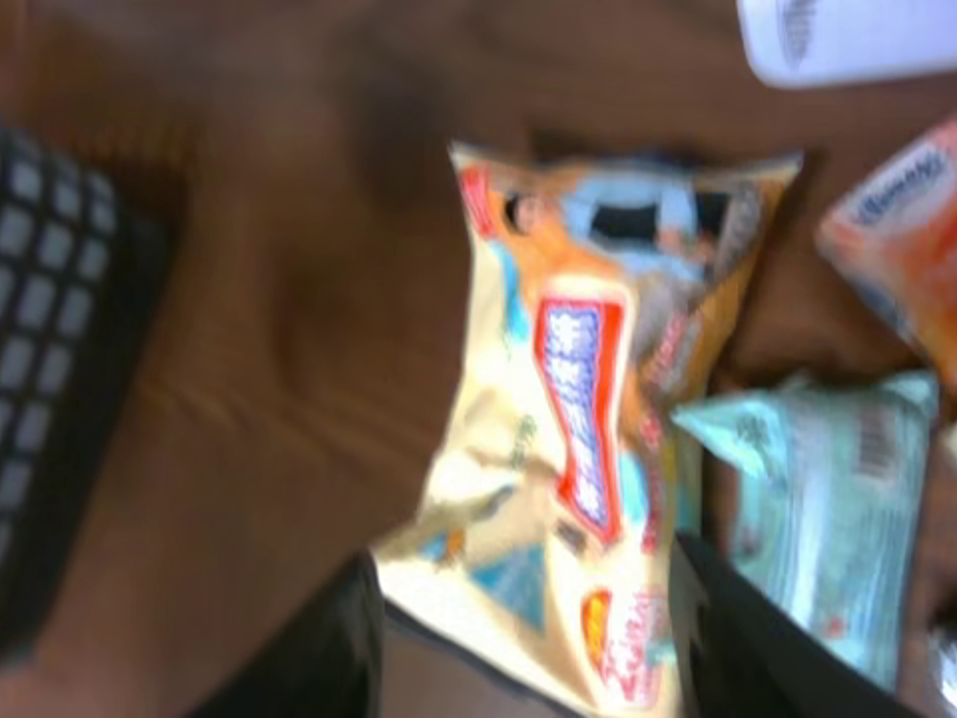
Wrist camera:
**In cm, what is the displacement from the camera's optical center to the pale green packet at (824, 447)? Use the axes x right, y down, z forward.**
(9.5, 2.7, 19.2)

